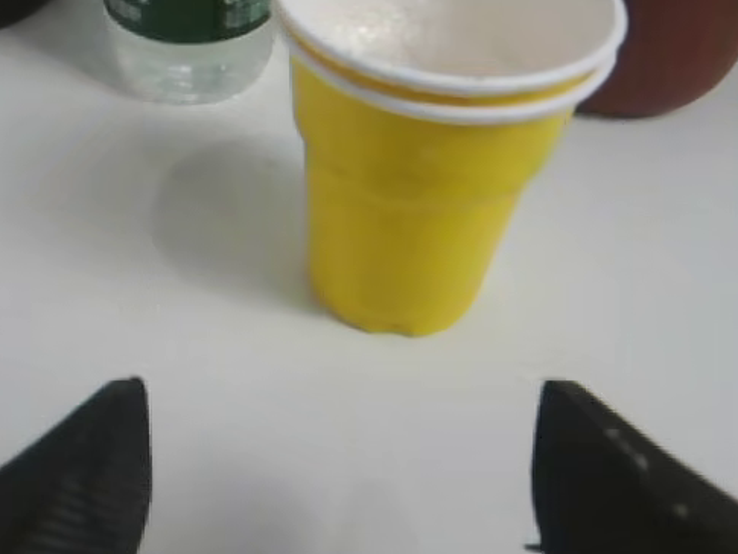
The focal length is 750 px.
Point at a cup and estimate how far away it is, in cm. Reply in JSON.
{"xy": [496, 34], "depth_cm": 17.7}
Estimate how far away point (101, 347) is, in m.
0.182
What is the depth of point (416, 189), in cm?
15.1
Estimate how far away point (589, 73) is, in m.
0.141
